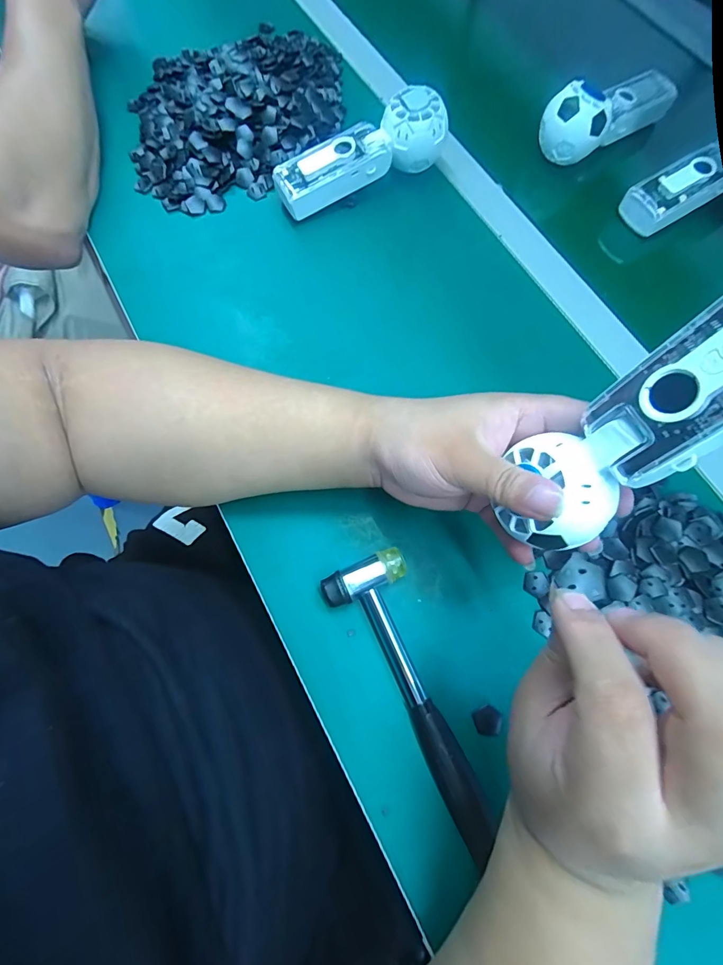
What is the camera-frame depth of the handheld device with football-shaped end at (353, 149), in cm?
39.4
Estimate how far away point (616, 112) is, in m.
0.40
